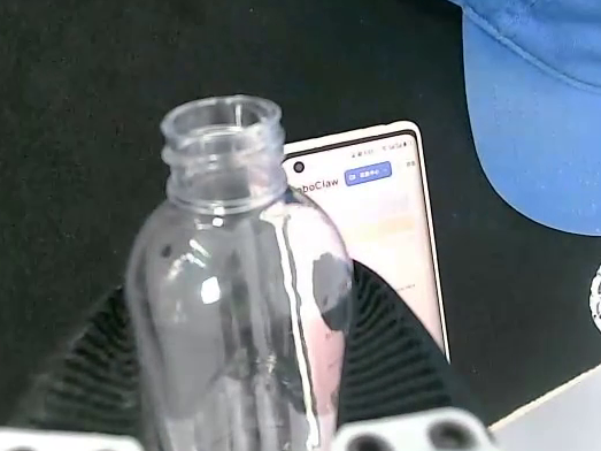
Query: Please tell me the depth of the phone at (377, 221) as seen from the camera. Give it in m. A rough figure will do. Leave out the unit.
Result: 0.25
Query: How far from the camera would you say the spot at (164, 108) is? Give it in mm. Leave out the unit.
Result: 212
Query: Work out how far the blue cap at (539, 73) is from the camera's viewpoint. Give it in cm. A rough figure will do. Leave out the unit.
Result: 24
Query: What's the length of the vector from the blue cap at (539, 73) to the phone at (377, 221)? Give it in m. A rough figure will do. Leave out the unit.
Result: 0.10
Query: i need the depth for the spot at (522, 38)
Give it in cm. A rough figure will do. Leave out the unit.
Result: 22
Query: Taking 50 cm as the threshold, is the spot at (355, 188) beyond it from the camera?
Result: No.
